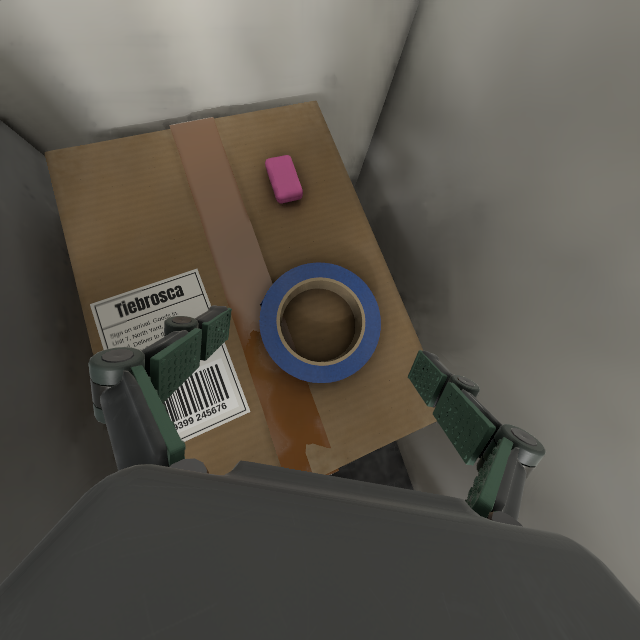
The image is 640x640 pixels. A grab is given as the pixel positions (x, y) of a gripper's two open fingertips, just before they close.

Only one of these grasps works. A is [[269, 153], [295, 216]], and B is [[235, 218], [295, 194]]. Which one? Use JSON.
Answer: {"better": "A", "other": "finger_hits_object"}

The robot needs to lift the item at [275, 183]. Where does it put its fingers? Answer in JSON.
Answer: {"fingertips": [[261, 188], [306, 179]]}

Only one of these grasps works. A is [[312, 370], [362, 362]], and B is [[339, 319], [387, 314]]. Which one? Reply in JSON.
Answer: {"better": "B", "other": "too_narrow"}

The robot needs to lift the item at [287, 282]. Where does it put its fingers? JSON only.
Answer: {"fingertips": [[339, 337], [374, 362]]}

